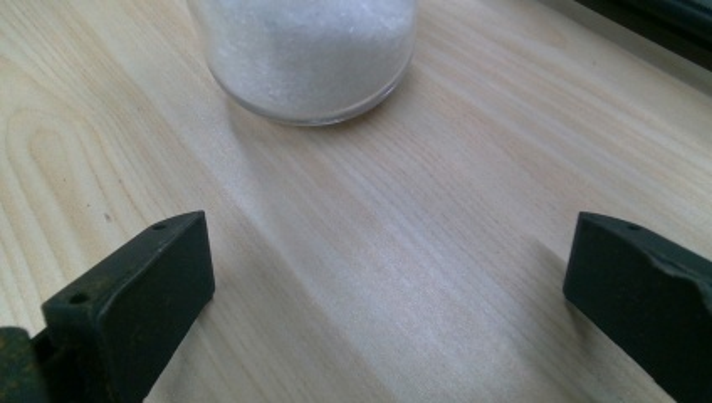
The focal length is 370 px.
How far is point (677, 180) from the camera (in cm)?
15.5
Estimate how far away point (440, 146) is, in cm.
16.3
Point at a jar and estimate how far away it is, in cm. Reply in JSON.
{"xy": [308, 57], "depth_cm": 12.7}
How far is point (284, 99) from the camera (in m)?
0.142
